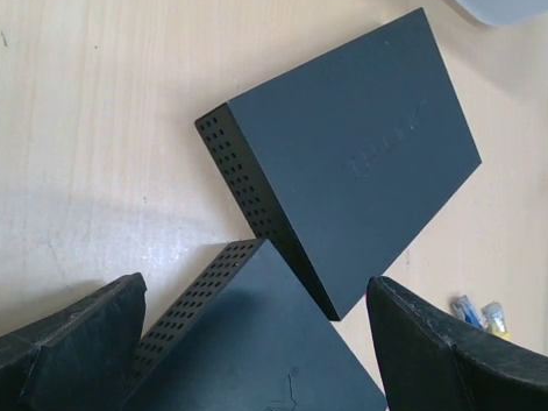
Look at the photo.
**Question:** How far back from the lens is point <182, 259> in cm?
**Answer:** about 17.1 cm

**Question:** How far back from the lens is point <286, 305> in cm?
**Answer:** about 16.9 cm

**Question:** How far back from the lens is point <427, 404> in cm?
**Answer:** about 9.1 cm

